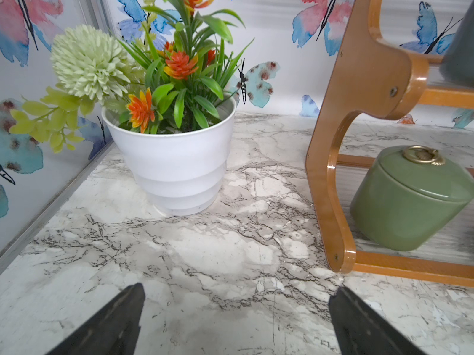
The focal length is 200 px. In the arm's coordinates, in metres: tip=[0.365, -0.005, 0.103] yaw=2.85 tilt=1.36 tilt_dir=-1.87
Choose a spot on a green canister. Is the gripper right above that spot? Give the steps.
Green canister: pixel (417, 189)
Spot straight below the gripper: (230, 351)
Error right in the picture ≈ 0.144 m
Error up in the picture ≈ 0.076 m
Picture right, in the arm's axes = (cos(yaw), sin(yaw)) = (cos(2.85), sin(2.85)) = (-0.958, 0.287)
Picture up, in the arm's axes = (-sin(yaw), cos(yaw)) = (-0.287, -0.958)
Move = error right × picture right + error up × picture up = 0.144 × (-0.958, 0.287) + 0.076 × (-0.287, -0.958) = (-0.160, -0.031) m
Target = tip + move = (0.365, -0.005) + (-0.160, -0.031) = (0.205, -0.036) m
Distance to move = √((-0.160)² + (-0.031)²) = 0.163 m
Lined up (within 0.02 m)? 0.163 ≥ 0.02, so no
